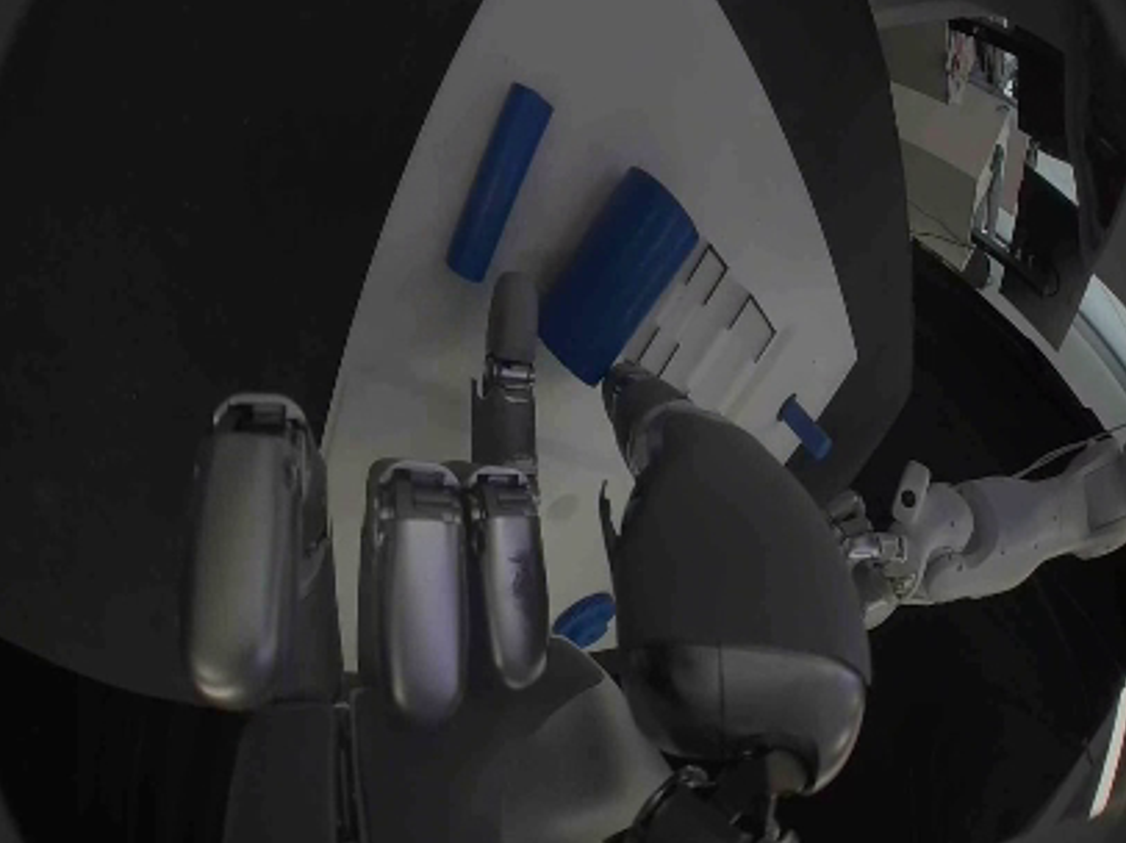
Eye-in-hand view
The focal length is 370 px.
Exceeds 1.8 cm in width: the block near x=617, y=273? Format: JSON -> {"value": true}
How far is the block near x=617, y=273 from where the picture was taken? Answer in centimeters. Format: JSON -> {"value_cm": 12.0}
